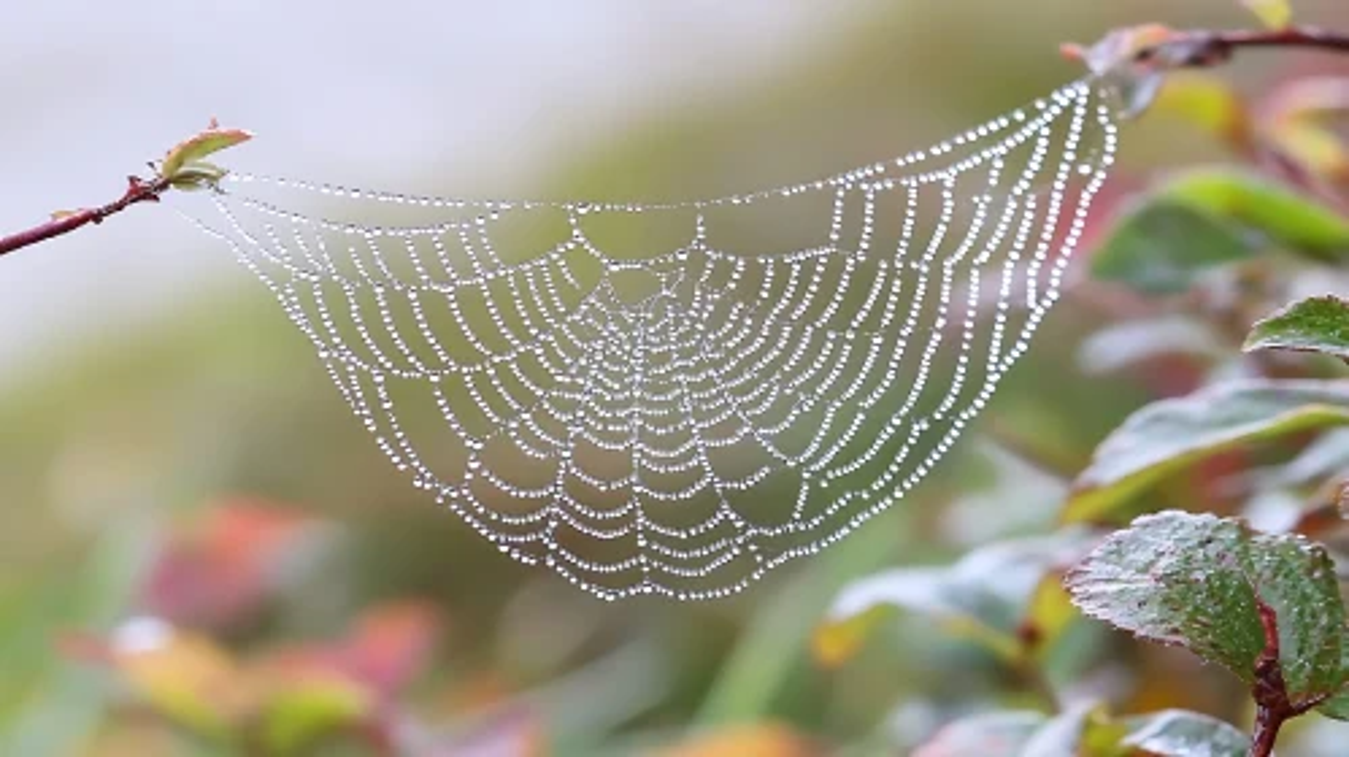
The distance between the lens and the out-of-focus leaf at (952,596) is 10 inches.
